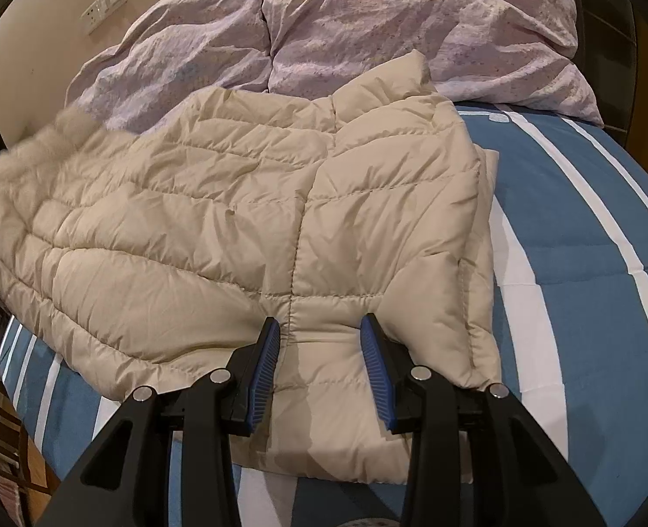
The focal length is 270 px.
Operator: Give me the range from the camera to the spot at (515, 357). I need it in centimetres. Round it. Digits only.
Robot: 10
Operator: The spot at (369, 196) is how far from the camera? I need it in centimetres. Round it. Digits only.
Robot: 13
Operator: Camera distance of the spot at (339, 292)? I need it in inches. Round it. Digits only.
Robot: 5
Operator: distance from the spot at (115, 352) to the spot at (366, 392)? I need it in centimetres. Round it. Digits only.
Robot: 12
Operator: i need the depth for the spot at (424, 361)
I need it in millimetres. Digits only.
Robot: 82
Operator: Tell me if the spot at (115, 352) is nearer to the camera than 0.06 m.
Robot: No.
